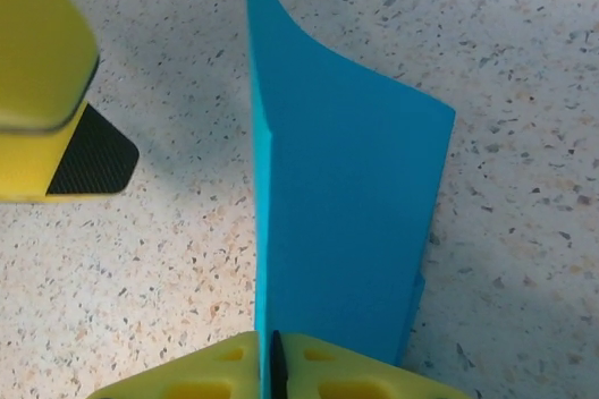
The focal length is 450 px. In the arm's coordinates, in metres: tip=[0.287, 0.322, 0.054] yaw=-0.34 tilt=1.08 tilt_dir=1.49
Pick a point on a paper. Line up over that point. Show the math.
Paper: pixel (344, 220)
Going straight down, the gripper lands at: (339, 384)
Gap right in the image ≈ 0.009 m
Gap up in the image ≈ 0.046 m
Image right, in the arm's axes = (cos(yaw), sin(yaw)) = (cos(-0.34), sin(-0.34)) = (0.943, -0.333)
Image up, in the arm's axes = (-sin(yaw), cos(yaw)) = (0.333, 0.943)
Move = gap right * image right + gap up * image up = 0.009 * (0.943, -0.333) + 0.046 * (0.333, 0.943) = (0.024, 0.040) m
New position = tip + move = (0.287, 0.322) + (0.024, 0.040) = (0.311, 0.362) m
Length of the move = sqrt(0.024^2 + 0.040^2) = 0.047 m
Lined up before the move (within 0.02 m)? 0.047 >= 0.02, so no
